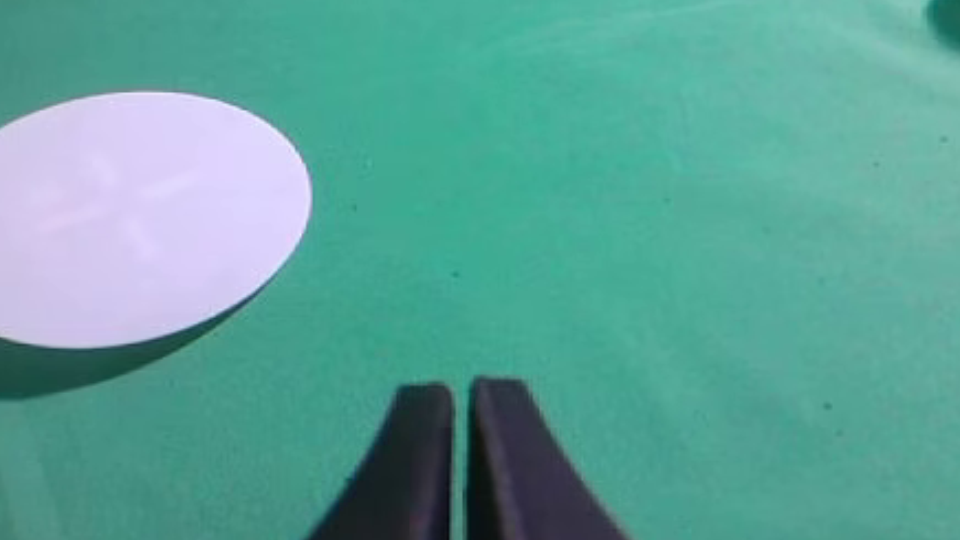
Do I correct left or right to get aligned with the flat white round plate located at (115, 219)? left
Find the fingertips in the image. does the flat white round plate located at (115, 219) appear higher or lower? higher
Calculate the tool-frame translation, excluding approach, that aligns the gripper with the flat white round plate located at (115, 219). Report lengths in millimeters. left: 107 millimeters / down: 61 millimeters
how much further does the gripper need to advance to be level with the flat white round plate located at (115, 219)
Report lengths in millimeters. 212 millimeters
